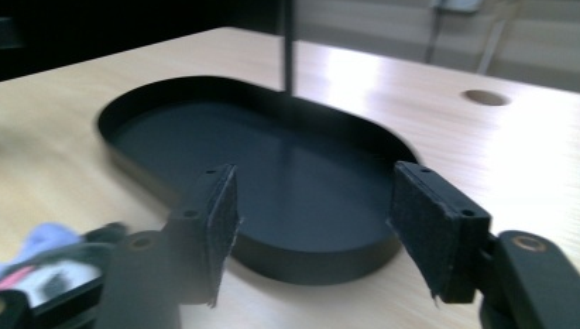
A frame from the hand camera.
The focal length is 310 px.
Question: Estimate depth: point column 425, row 113. Measure in centimetres. Digits only.
Answer: 34.3

Question: Find the distance between the tray at column 202, row 136 and the camera. Measure in centimetres. Digits only.
Answer: 29.7

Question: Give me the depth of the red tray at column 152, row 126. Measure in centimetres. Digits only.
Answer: Not in view

